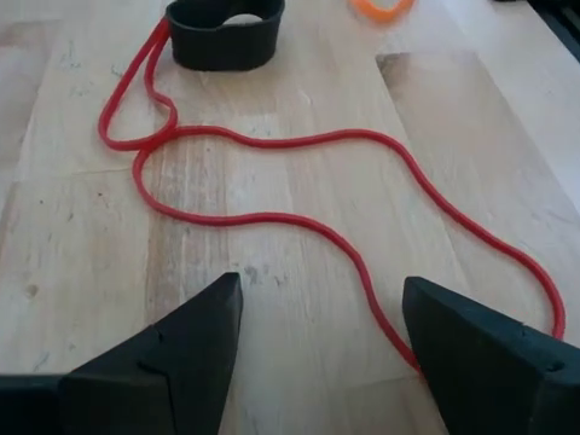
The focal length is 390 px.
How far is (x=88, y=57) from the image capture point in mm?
170

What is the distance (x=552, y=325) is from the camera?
110mm

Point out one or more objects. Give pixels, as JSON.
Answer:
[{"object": "red rubber band", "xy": [296, 218]}]

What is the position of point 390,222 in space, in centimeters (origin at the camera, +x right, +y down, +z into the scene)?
(3.3, 0.2, 12.8)

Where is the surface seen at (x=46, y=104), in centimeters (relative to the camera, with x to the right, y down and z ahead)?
(-9.6, -4.5, 15.3)

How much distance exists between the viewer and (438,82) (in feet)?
0.55

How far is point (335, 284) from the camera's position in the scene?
115 mm

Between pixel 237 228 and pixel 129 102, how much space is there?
0.07 metres

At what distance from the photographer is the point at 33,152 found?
0.459 ft

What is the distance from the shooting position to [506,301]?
0.374ft

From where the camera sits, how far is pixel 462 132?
0.15m

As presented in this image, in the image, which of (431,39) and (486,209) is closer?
(486,209)

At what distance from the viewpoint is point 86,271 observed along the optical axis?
0.379 feet

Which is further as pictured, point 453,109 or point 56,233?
point 453,109

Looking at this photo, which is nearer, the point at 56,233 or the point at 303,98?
the point at 56,233

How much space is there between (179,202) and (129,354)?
73 mm

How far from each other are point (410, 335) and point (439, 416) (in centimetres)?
2.0

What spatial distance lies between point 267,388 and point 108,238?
0.07 meters
